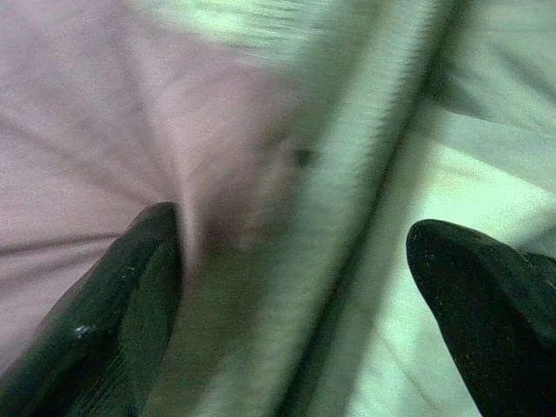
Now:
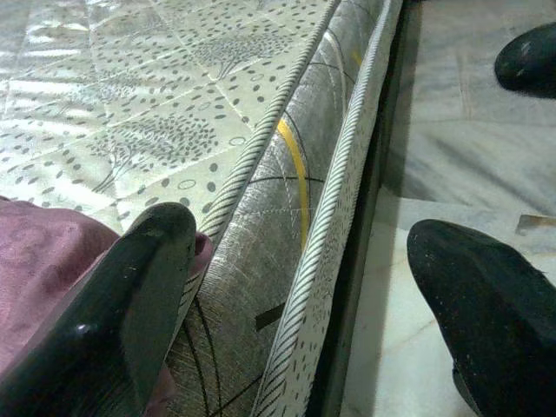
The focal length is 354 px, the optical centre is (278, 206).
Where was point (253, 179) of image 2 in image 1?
out of view
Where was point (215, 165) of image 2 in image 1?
out of view
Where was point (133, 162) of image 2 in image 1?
out of view
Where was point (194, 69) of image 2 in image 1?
out of view
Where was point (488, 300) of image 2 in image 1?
on the gripper
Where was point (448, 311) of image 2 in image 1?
on the gripper
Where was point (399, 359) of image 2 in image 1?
hidden
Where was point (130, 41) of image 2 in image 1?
out of view
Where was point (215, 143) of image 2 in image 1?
out of view
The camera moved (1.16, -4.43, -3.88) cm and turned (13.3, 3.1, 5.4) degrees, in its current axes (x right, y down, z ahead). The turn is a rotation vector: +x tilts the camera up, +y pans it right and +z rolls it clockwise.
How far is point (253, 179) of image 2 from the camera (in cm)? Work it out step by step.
In image 1: out of view, so can't triangulate
Estimated depth ≈ 21.4 cm
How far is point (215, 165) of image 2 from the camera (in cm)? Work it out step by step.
In image 1: out of view, so can't triangulate
Estimated depth ≈ 22.7 cm
